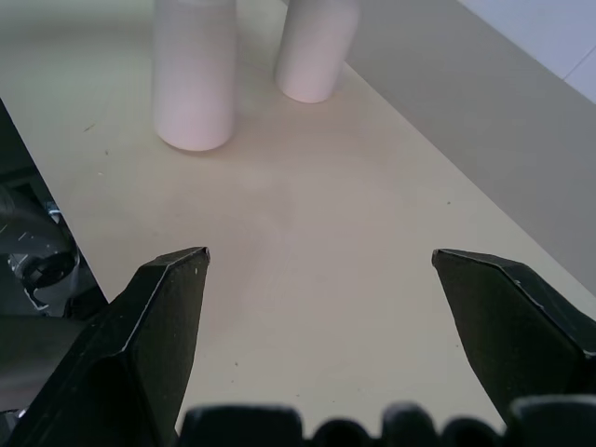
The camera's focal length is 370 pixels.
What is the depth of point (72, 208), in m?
0.305
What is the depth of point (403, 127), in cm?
49.7
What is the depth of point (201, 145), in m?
0.361
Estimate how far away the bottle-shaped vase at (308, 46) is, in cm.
42.5
